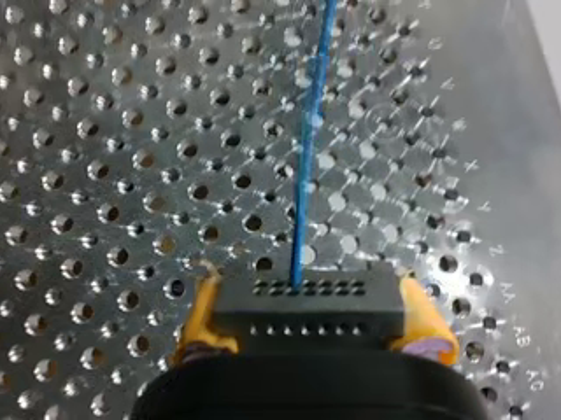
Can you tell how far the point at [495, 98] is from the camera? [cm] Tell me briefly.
The z-distance from the camera to the point at [495, 98] is 24 cm.

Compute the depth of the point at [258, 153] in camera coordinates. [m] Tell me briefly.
In this image, the depth of the point at [258, 153] is roughly 0.24 m.

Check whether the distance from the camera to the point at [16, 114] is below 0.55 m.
yes

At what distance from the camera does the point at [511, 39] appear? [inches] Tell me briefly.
The range from the camera to the point at [511, 39] is 10 in.

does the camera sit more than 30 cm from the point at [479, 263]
no

